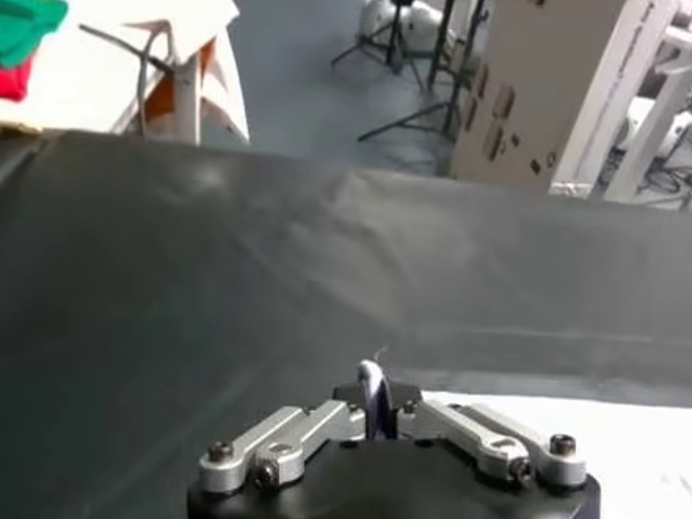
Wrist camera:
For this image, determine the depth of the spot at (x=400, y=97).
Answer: 2.769 m.
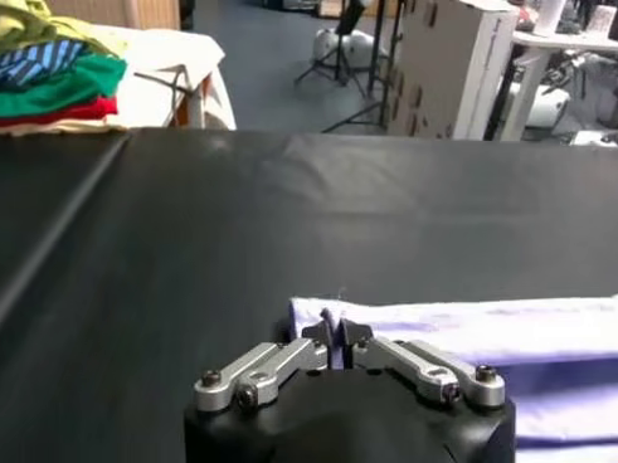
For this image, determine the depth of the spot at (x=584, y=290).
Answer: 0.368 m.
